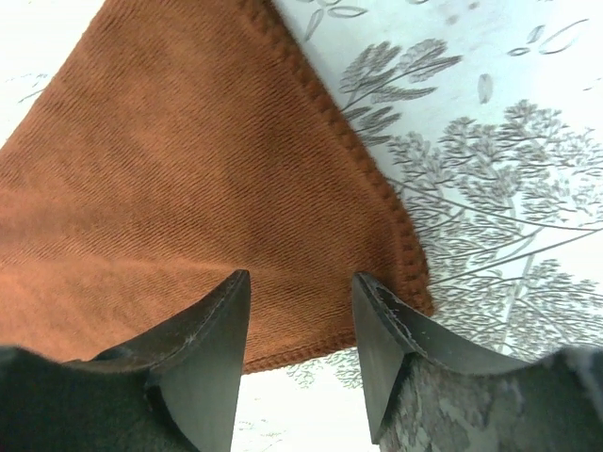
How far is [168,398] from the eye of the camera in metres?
0.061

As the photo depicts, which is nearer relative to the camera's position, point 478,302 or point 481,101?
point 481,101

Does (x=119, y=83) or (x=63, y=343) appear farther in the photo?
(x=63, y=343)

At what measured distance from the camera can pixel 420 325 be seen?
9.3 cm

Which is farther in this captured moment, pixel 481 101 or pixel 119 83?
pixel 119 83

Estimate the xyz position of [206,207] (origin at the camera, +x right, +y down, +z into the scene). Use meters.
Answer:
(-0.037, -0.007, 0.158)

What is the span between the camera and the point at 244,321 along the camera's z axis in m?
0.133

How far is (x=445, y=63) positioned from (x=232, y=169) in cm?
7.8

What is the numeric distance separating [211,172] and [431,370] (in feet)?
0.371

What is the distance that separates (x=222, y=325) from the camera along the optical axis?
0.325 ft

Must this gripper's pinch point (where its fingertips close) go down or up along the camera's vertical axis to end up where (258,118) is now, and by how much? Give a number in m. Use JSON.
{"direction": "up", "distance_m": 0.055}

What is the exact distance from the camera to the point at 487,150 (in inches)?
4.70

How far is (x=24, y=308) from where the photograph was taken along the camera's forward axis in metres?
0.230

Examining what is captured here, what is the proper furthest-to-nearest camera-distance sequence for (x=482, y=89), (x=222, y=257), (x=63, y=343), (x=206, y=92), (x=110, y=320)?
(x=63, y=343) → (x=110, y=320) → (x=222, y=257) → (x=206, y=92) → (x=482, y=89)

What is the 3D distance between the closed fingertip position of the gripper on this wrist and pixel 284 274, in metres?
0.013

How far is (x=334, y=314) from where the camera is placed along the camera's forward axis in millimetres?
161

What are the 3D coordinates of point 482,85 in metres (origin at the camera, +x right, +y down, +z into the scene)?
(0.050, -0.039, 0.113)

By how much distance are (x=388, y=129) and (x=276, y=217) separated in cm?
5.1

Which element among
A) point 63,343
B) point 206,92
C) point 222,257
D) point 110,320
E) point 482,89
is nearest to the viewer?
point 482,89

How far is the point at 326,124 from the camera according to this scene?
130mm

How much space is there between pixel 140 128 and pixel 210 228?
46 mm

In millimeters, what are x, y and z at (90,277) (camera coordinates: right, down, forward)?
(-103, 25, 198)

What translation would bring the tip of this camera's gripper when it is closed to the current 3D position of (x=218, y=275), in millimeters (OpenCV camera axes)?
(-35, 2, 23)

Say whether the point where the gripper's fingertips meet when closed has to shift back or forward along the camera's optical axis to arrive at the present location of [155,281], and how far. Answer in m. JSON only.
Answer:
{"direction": "forward", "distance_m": 0.037}

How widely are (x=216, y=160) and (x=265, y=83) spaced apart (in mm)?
34

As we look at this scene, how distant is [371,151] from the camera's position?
131 millimetres

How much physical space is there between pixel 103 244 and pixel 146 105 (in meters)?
0.071
